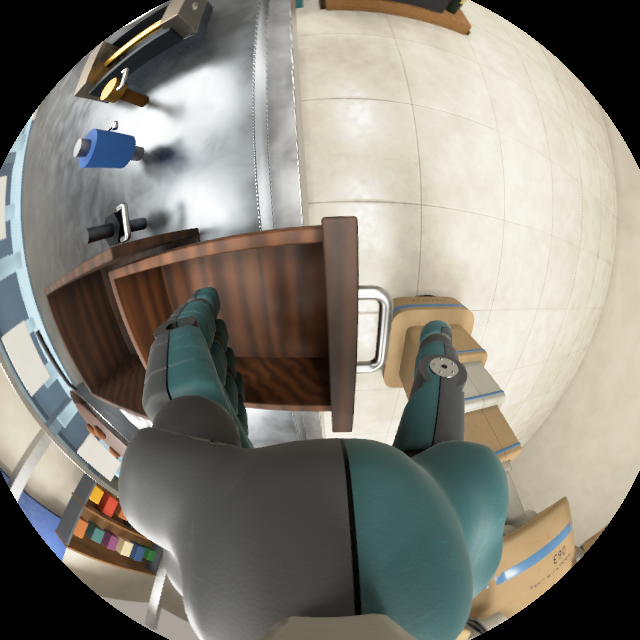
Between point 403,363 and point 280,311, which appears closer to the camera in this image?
point 280,311

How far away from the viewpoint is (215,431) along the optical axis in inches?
1.69

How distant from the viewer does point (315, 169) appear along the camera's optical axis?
0.847 m

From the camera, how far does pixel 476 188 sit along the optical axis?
79.3 centimetres

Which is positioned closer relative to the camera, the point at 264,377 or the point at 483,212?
the point at 264,377

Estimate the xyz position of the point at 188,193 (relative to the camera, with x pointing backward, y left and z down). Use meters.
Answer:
(-0.189, 0.157, -0.151)

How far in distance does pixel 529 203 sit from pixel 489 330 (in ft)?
3.127

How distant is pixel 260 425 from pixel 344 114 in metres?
1.278

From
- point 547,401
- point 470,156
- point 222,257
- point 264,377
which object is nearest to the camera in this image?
point 222,257

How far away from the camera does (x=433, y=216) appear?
2.972ft

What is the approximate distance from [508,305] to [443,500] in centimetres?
168.4

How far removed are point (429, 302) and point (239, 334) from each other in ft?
3.338

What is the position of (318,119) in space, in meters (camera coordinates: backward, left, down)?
(-0.716, 0.007, -0.982)

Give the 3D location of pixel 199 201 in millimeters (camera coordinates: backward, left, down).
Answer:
(-195, 141, -139)

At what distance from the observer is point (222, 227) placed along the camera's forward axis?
210mm

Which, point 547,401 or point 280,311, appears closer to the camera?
point 280,311

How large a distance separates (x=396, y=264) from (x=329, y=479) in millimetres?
1136

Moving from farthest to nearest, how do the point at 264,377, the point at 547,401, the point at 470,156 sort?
the point at 547,401
the point at 470,156
the point at 264,377

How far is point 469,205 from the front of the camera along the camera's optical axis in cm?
84.7

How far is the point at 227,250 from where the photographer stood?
0.130 metres

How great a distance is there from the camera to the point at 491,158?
2.242 ft

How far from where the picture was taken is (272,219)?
0.250m

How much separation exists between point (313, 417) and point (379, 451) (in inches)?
16.82
